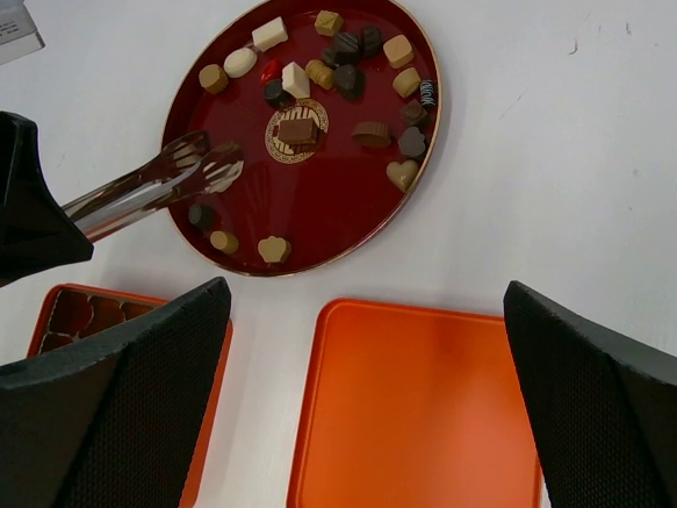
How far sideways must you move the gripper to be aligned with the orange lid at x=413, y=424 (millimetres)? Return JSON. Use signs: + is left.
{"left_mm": -34}
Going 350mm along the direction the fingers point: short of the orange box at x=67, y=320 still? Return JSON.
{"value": false}
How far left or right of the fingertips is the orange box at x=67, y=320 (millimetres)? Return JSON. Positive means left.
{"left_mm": 303}
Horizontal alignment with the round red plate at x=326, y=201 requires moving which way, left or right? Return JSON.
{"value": "left"}
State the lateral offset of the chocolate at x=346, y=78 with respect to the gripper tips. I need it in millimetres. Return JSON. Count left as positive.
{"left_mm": 24}
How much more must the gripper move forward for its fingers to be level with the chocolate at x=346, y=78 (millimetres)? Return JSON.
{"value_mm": 303}
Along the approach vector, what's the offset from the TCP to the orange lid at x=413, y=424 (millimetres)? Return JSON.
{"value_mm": 29}
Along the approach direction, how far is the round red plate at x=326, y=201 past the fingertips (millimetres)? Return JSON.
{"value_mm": 209}
